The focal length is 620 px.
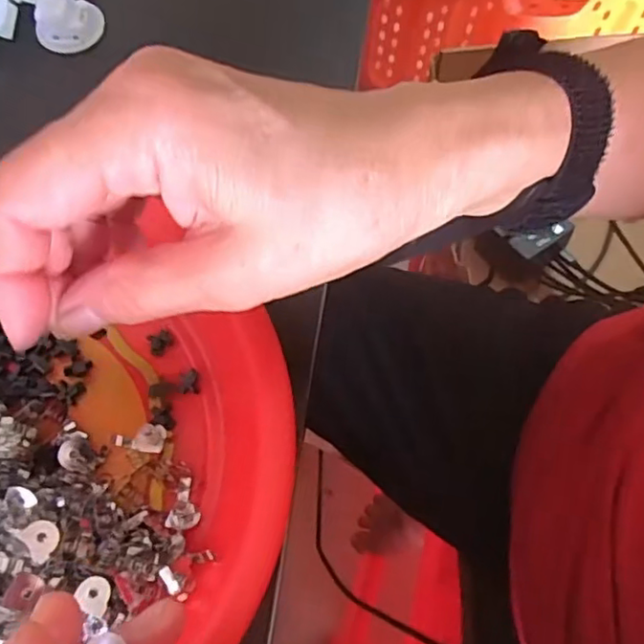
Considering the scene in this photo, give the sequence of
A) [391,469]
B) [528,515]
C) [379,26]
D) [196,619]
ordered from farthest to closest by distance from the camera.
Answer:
1. [379,26]
2. [391,469]
3. [528,515]
4. [196,619]

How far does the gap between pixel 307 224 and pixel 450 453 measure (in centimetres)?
32.5

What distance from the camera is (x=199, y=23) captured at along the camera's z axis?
0.562m

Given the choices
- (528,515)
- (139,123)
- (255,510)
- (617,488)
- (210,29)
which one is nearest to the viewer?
(139,123)

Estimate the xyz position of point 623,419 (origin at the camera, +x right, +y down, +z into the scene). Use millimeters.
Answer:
(142, 46, 293)

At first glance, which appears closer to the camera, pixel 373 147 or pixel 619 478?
pixel 373 147

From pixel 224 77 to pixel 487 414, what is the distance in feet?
1.161

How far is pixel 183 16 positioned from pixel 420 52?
631 mm

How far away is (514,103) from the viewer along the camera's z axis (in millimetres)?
192

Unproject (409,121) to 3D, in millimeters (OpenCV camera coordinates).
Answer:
(24, -55, 176)

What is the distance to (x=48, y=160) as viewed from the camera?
15.0 centimetres

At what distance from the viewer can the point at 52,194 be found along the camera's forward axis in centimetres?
15.5

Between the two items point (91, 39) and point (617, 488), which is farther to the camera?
point (91, 39)

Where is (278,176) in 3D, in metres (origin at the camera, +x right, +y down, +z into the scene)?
(-0.011, -0.036, 0.157)

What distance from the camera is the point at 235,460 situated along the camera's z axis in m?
0.231

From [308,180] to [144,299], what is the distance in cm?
5.9

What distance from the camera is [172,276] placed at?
0.567ft

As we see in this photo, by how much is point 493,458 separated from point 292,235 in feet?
1.098

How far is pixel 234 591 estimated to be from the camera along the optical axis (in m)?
0.205

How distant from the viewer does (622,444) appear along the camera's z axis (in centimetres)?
28.7

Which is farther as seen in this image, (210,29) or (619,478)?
(210,29)

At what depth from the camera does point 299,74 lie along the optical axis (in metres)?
0.612

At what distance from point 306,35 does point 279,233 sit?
48.2 centimetres
